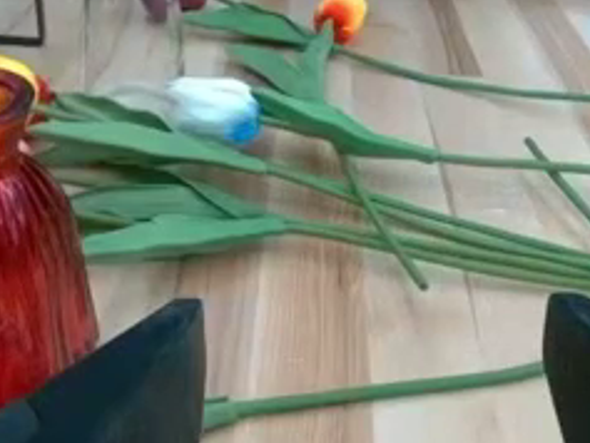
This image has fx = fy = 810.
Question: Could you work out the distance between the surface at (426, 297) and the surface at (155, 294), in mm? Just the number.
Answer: 111

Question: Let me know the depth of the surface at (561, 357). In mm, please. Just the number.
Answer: 101

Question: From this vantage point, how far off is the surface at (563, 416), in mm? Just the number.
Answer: 100

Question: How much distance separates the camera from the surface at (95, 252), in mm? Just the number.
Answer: 324

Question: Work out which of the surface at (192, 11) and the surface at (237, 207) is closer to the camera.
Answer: surface at (237, 207)

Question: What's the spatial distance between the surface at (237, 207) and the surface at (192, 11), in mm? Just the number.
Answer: 253

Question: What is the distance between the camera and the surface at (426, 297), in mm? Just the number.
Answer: 337

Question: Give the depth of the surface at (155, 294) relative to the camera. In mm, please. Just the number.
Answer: 327

